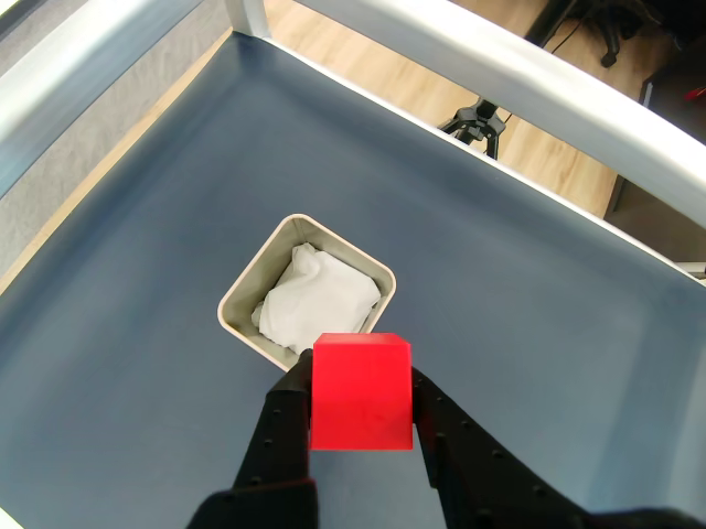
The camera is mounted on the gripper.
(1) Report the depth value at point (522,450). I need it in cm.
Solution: 31.9cm
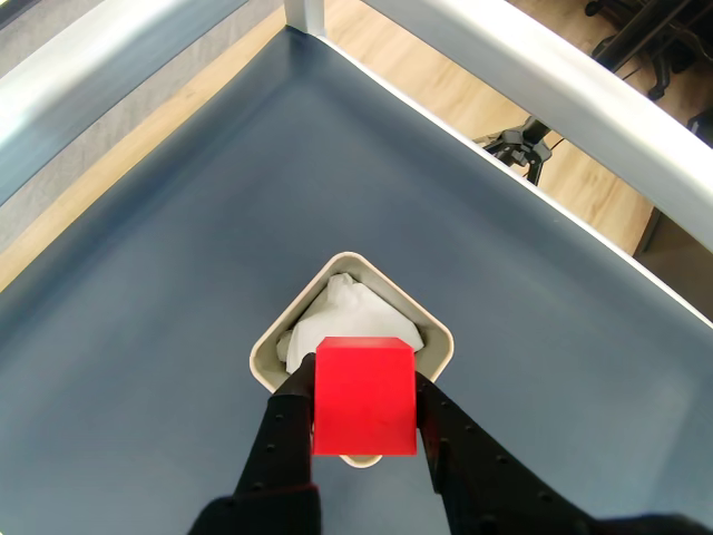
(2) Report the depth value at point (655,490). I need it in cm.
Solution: 28.5cm
